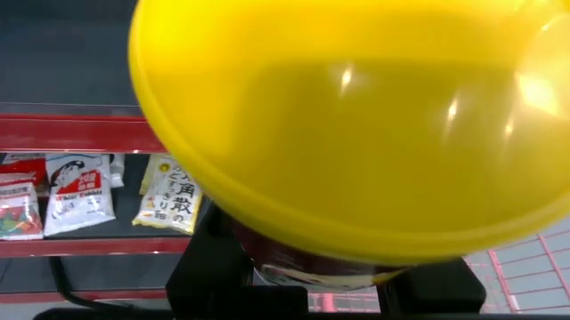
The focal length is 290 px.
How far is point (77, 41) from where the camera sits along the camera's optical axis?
0.324 m

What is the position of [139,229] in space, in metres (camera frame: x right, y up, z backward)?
(-0.316, -0.146, -0.636)

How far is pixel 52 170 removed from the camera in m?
0.638

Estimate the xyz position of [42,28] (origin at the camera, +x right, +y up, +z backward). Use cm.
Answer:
(-27.4, 15.1, -33.0)

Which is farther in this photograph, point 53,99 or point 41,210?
point 41,210

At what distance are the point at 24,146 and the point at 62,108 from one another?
63 millimetres

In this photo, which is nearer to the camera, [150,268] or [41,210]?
[41,210]

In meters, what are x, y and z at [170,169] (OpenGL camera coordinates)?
(-0.266, -0.016, -0.683)

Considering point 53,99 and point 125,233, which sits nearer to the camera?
point 53,99

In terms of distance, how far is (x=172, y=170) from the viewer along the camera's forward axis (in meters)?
0.683

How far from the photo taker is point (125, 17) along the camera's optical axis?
356mm

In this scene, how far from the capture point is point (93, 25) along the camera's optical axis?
0.342 meters

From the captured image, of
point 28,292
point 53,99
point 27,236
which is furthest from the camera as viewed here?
point 28,292

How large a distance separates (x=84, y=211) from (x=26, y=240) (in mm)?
125

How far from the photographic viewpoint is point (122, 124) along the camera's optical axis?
0.922 feet

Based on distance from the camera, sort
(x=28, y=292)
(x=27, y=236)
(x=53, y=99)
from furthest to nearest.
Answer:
(x=28, y=292)
(x=27, y=236)
(x=53, y=99)

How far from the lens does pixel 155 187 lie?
657 mm

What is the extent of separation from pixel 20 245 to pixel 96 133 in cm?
53.5

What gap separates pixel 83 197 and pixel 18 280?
57.4 cm

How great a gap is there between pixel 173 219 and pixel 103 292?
54.2cm

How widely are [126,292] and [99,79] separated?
35.10 inches

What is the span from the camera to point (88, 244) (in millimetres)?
626

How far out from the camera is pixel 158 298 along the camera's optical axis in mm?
965
